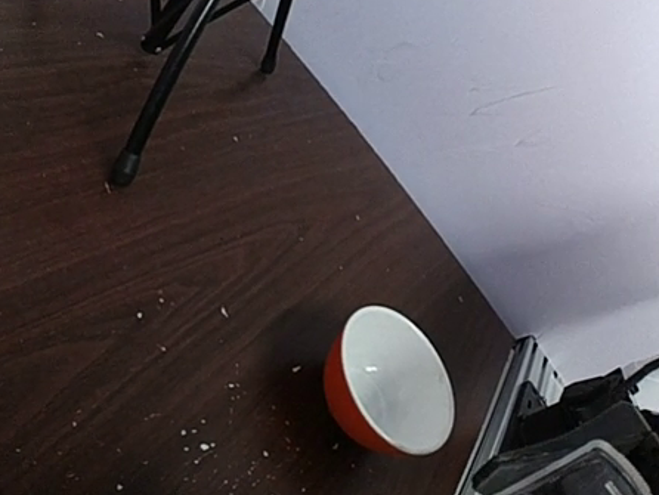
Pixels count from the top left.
what depth is point x=395, y=220 at
A: 24 inches B: 13 inches C: 73 inches D: 42 inches
A
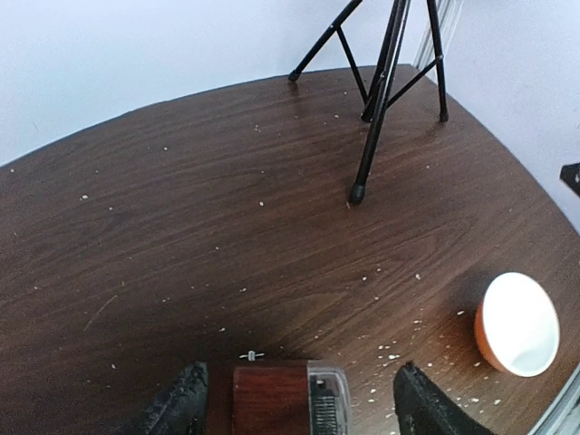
what depth is point x=206, y=249 at
A: 6 inches B: 27 inches C: 3 inches D: 13 inches
D
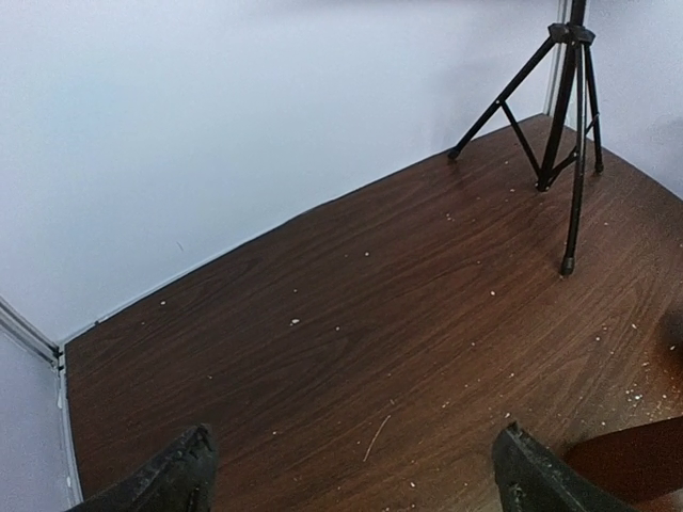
what depth is point x=610, y=188 at
A: 21 inches B: 12 inches C: 6 inches
A
